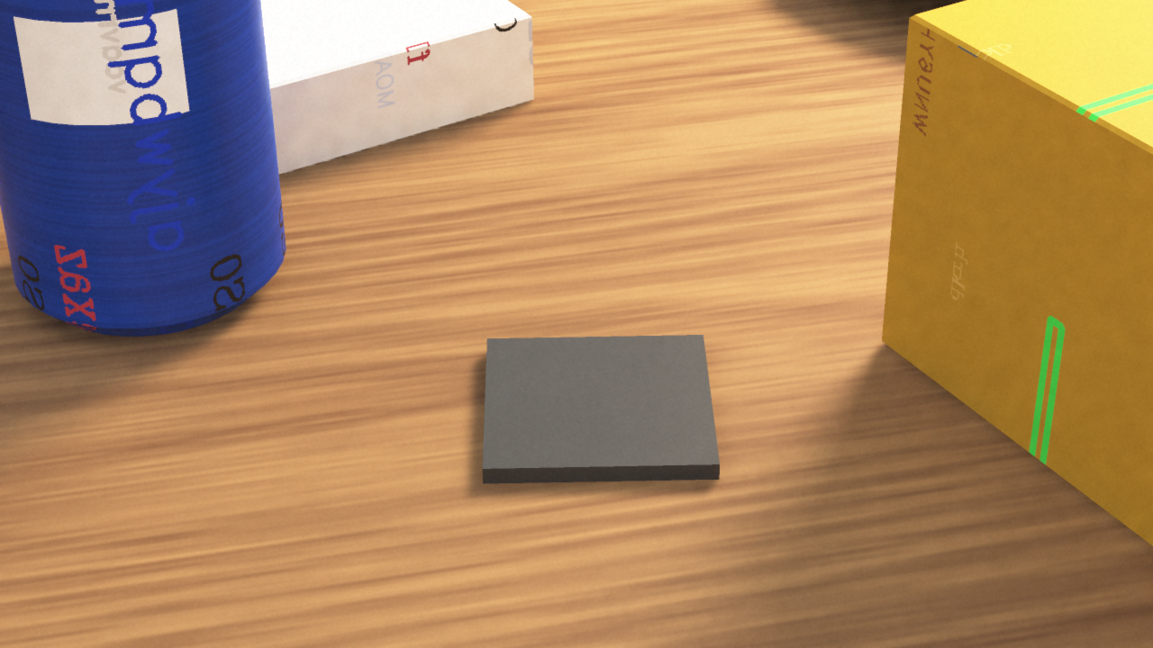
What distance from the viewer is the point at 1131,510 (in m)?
0.39

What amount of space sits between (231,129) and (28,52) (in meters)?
0.05

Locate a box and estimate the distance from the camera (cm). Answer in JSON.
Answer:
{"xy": [388, 70], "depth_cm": 52.0}

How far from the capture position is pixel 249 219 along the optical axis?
449 mm

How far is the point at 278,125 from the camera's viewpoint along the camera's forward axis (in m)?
0.51

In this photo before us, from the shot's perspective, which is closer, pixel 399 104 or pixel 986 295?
pixel 986 295

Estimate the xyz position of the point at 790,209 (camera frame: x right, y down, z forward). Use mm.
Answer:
(53, -28, 500)

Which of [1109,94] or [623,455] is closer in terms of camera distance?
[1109,94]

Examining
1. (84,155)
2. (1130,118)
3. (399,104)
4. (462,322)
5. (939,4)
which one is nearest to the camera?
(1130,118)

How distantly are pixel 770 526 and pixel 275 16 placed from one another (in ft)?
0.72

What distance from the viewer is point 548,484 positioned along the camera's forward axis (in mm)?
407

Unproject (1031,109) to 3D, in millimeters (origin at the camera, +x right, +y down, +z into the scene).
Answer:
(86, -40, 382)

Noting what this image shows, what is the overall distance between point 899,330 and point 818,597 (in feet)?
0.28

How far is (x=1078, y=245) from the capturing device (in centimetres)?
38.2

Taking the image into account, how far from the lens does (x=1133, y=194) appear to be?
36.5 centimetres

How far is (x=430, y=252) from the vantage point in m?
0.48

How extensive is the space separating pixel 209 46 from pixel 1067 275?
18.0 centimetres

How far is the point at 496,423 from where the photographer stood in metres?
0.42
